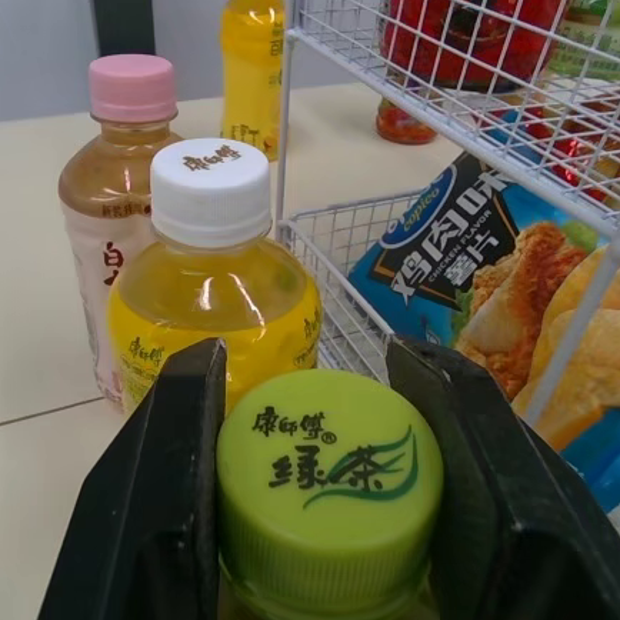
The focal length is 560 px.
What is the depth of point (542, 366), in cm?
20.1
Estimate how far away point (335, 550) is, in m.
0.062
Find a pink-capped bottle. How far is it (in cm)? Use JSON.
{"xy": [103, 189], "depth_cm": 20.2}
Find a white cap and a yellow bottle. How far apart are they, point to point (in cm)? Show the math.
White cap: at (210, 182), depth ≈ 13.1 cm
Yellow bottle: at (210, 279), depth ≈ 14.2 cm
Difference across the image ≈ 2.2 cm
Depth difference = 14.2 - 13.1 = 1.1 cm
Total distance = sqrt(difference across the image^2 + depth difference^2) = sqrt(2.2^2 + 1.1^2) = 2.5 cm
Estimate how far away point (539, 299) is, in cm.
20.8
